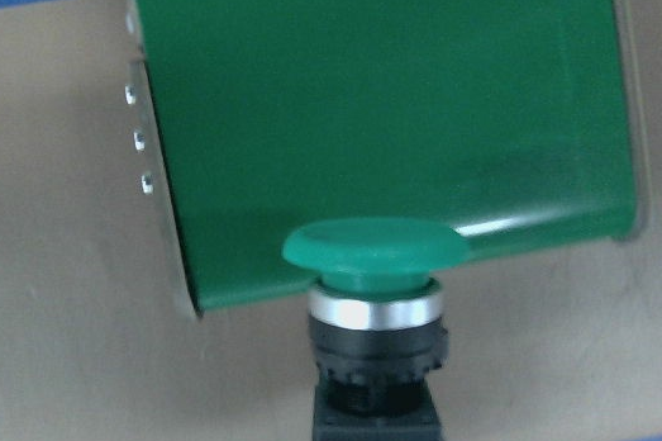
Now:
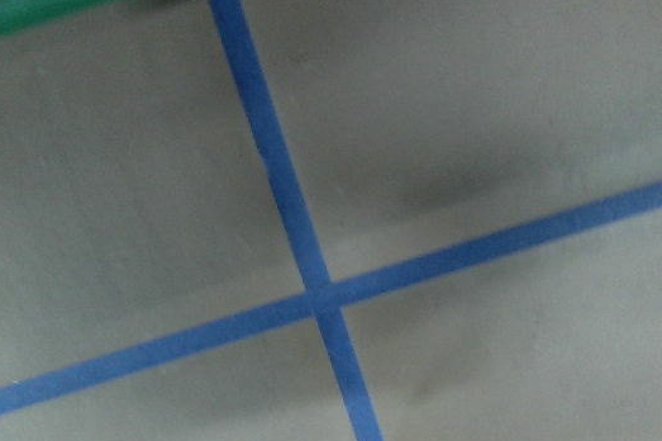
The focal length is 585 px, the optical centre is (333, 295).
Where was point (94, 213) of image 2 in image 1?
[248, 416]
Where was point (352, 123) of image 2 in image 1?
[449, 379]
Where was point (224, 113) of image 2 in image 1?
hidden
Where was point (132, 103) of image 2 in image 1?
[293, 343]
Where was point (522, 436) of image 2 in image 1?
out of view
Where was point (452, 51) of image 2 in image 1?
[528, 339]
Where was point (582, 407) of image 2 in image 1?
out of view
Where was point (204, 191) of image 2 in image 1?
hidden
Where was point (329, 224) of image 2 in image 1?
out of view
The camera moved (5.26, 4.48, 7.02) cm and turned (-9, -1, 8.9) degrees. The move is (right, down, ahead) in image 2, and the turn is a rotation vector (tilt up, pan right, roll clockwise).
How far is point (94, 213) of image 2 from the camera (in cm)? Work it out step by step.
Match in image 1: (248, 416)
Lens distortion: small
With the camera's turn undone = (248, 416) rotated by (9, 1, -8.9) degrees = (272, 333)
Parallax in x = 272 - 94 = 178 px
Pixels from centre = 272 - 333 = -61 px
Depth = (focal length * move right - pixels from centre * move ahead) / parallax = (585 * 5.26 - (-61) * 7.02) / 178 = (3077.1 - (-428.22)) / 178 = 3505.32 / 178 = 19.7 cm
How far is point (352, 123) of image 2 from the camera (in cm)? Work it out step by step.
Match in image 1: (449, 379)
Lens distortion: small
With the camera's turn undone = (449, 379) rotated by (9, 1, -8.9) degrees = (463, 267)
Parallax in y = 267 - 123 = 144 px
Pixels from centre = 267 - 295 = -28 px
Depth = (focal length * move down - pixels from centre * move ahead) / parallax = (585 * 4.48 - (-28) * 7.02) / 144 = (2620.8 - (-196.56)) / 144 = 2817.36 / 144 = 19.6 cm
